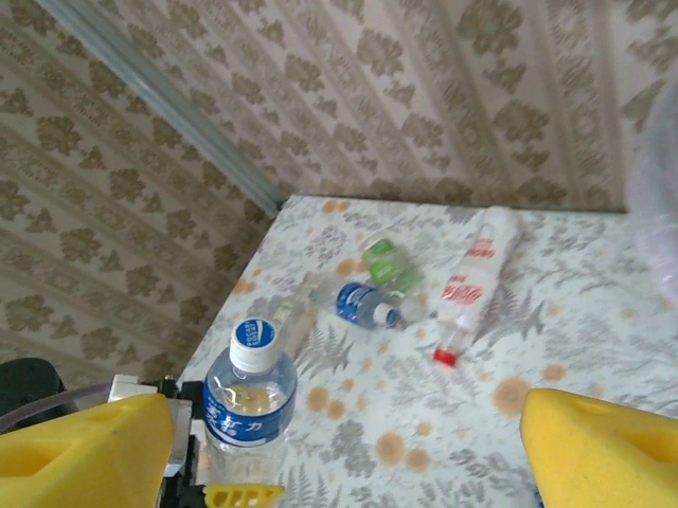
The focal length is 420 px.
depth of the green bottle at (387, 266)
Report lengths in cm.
63.8 cm
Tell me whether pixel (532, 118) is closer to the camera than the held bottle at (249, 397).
no
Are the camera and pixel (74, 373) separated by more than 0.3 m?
yes
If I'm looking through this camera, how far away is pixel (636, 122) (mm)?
441 mm
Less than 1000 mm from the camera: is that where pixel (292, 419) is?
yes
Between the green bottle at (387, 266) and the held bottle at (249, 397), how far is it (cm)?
39.7 cm
